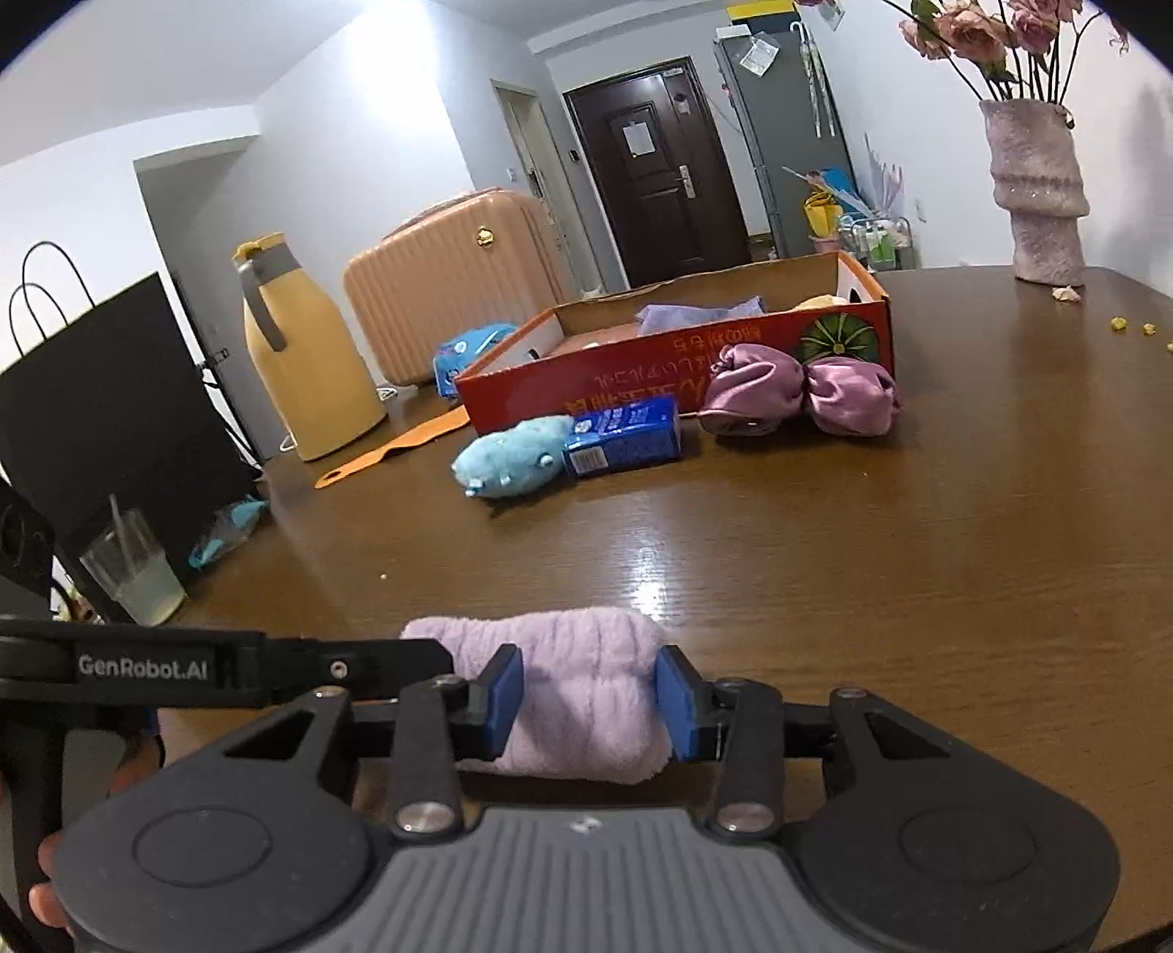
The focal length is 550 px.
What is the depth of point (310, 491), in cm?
54.6
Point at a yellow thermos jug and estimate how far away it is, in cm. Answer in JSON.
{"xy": [307, 352], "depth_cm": 58.8}
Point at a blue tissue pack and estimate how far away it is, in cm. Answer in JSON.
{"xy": [623, 439], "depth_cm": 33.3}
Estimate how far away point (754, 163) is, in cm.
241.3
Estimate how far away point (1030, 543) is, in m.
0.18
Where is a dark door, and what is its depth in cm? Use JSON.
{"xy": [659, 161], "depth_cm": 387.6}
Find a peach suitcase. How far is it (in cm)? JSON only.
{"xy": [454, 257], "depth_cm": 64.4}
